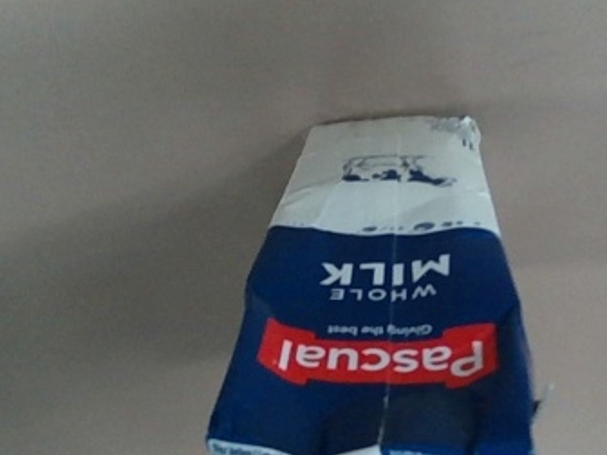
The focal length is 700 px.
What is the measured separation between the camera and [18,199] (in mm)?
342

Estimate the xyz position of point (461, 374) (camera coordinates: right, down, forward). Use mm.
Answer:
(35, 32, 149)

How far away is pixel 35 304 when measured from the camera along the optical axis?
366 millimetres

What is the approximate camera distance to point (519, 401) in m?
0.140

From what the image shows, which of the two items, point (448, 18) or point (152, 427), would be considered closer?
point (448, 18)

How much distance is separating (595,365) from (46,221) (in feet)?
0.927

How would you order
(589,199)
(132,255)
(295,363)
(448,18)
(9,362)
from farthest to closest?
(9,362) > (132,255) > (589,199) > (448,18) > (295,363)

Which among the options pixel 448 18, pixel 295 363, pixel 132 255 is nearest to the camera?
pixel 295 363

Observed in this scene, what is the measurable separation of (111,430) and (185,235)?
13.2 centimetres

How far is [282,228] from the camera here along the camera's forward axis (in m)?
0.219

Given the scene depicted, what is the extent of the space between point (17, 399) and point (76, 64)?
18.9 centimetres

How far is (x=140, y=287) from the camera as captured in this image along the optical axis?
0.356m

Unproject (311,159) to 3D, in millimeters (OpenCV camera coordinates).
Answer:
(4, -25, 272)

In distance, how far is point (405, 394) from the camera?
14.5 centimetres

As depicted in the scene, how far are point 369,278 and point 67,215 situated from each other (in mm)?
199

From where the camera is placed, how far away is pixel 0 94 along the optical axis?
12.69 inches

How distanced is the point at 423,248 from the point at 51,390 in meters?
0.265

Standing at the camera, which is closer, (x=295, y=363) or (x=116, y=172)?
(x=295, y=363)

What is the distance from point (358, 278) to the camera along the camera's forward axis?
0.625 feet

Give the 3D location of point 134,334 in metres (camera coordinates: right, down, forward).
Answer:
(-0.085, 0.056, 0.368)

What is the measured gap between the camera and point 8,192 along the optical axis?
341 millimetres

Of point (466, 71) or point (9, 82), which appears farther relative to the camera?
point (9, 82)
